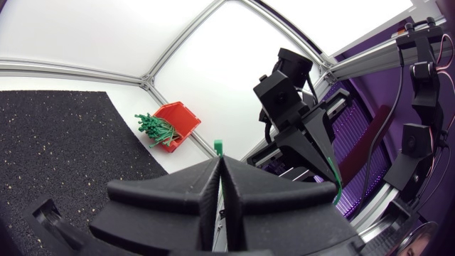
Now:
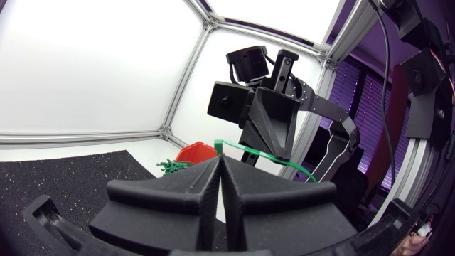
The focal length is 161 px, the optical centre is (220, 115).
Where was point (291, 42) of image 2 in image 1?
[302, 42]
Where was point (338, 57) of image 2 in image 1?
[340, 75]
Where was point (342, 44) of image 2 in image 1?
[349, 67]
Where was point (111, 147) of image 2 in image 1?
[92, 86]
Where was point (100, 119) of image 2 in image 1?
[88, 54]
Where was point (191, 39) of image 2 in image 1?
[206, 0]
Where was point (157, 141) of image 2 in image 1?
[137, 88]
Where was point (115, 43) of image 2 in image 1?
out of view
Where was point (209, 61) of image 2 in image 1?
[215, 27]
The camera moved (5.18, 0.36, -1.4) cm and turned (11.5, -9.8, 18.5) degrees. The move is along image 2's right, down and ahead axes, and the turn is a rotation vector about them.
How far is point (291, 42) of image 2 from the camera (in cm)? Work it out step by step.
In image 1: (302, 42)
Lens distortion: too large to triangulate
Depth by eye ≈ 71.7 cm
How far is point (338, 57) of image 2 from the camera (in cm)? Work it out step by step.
In image 1: (340, 75)
Lens distortion: too large to triangulate
Depth by eye ≈ 55.6 cm
